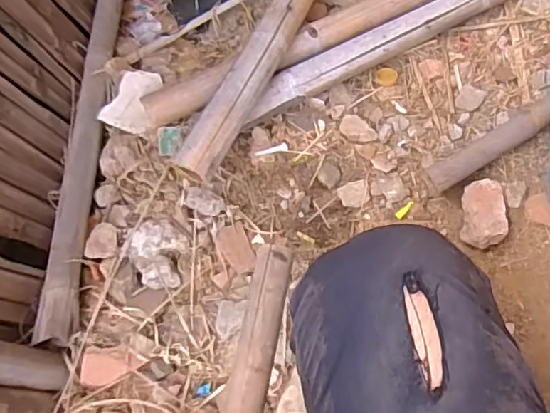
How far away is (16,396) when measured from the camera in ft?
2.66

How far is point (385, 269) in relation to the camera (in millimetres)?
422

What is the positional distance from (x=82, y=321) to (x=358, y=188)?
1.513 ft

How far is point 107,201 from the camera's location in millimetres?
989

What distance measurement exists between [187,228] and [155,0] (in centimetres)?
57.5

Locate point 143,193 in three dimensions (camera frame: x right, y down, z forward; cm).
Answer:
(-21.3, -2.6, 99.6)

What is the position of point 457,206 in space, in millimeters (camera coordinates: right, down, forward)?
(304, 1, 873)

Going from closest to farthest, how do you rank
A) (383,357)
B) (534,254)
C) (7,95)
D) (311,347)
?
(383,357)
(311,347)
(534,254)
(7,95)

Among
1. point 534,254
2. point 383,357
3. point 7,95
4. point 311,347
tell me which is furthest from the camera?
point 7,95

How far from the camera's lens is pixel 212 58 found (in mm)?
1104

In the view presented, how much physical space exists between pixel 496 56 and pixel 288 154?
16.62 inches

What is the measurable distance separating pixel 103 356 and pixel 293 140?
439 millimetres

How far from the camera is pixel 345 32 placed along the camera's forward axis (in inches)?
37.77

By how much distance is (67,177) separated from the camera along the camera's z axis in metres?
0.99

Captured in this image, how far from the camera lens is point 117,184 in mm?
995

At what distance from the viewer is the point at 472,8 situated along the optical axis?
928mm

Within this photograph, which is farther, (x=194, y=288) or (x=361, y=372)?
(x=194, y=288)

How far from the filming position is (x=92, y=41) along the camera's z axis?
45.29 inches

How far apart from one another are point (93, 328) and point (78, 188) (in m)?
0.23

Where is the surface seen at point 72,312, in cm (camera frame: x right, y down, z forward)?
(-28.1, 14.9, 88.7)

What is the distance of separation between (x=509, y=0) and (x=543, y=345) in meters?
0.65

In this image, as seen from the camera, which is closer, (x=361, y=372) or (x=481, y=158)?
(x=361, y=372)
